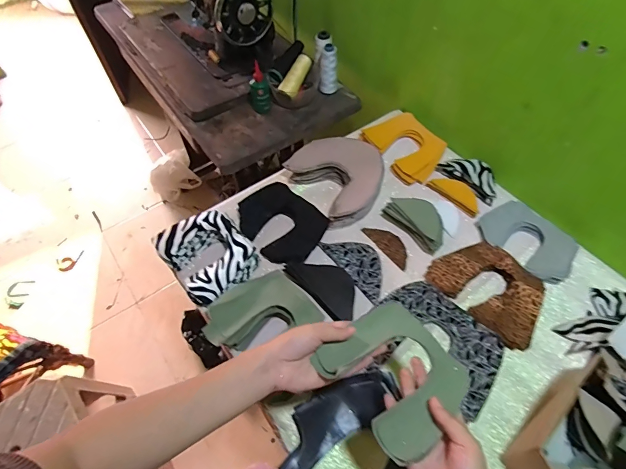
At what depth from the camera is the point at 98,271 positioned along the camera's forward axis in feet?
4.82

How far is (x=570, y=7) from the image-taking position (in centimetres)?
52.0

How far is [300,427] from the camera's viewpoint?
518mm

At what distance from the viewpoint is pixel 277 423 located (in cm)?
52.6

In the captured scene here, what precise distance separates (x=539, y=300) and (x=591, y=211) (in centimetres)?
17.4

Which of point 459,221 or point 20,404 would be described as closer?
point 459,221

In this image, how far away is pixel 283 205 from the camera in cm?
71.4

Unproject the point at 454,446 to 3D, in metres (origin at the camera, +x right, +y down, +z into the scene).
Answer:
(0.136, 0.204, 0.364)

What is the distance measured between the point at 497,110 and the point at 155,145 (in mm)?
1631

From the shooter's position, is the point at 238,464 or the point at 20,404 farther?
the point at 238,464

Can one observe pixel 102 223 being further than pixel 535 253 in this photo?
Yes

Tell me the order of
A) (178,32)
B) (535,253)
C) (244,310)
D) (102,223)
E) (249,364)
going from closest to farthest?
(249,364) → (244,310) → (535,253) → (178,32) → (102,223)

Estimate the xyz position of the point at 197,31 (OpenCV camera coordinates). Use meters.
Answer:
(-0.315, -0.554, 1.028)

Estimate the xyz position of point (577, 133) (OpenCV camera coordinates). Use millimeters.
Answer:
(410, -157, 586)

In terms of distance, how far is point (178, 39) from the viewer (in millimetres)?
1021

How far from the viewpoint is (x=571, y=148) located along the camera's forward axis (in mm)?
603

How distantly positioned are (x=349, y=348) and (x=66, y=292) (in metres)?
1.44

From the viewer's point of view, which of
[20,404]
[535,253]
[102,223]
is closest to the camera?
[535,253]

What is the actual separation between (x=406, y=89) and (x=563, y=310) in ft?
1.76

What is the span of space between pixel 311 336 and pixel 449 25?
606 millimetres

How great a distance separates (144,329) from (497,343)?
1.24 meters

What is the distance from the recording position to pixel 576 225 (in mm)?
645

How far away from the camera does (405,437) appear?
381mm
